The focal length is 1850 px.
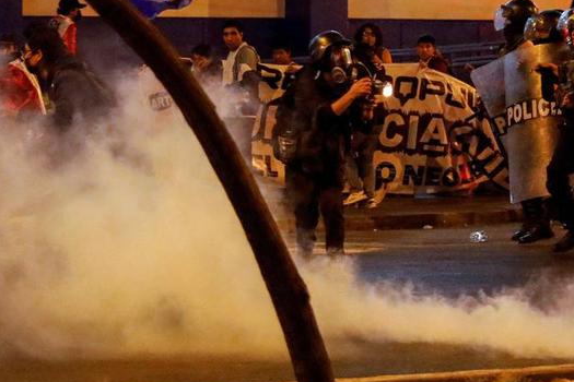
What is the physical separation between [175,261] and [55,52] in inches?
132

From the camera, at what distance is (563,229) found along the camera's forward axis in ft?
56.3

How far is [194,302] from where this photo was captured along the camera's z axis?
1067cm

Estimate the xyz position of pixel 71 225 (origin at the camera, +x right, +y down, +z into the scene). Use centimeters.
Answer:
(-133, 21, 1161)

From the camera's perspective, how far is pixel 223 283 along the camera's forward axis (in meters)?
11.0

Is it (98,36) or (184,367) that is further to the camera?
(98,36)

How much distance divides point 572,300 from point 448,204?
8163 millimetres

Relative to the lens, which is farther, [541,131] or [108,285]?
[541,131]

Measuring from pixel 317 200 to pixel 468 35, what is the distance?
14140 millimetres

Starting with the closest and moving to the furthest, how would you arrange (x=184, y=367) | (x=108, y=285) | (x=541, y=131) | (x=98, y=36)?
(x=184, y=367)
(x=108, y=285)
(x=541, y=131)
(x=98, y=36)

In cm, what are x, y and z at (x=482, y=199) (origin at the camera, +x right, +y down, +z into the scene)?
(216, 9, 2045)

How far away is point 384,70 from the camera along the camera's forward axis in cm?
1898

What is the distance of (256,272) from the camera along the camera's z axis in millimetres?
11191

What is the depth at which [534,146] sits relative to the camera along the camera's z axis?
50.0 feet

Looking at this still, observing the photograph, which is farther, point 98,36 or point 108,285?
point 98,36

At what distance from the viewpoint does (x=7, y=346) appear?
32.0 ft

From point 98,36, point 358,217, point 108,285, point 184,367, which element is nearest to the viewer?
point 184,367

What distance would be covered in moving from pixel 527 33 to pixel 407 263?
2432 millimetres

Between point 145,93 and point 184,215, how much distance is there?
5.30m

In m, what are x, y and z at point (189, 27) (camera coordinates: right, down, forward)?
(-1.32, -2.22, 25.14)

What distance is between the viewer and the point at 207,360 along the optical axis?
367 inches

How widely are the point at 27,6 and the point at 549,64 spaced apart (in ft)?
35.3

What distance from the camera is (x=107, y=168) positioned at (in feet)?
40.5
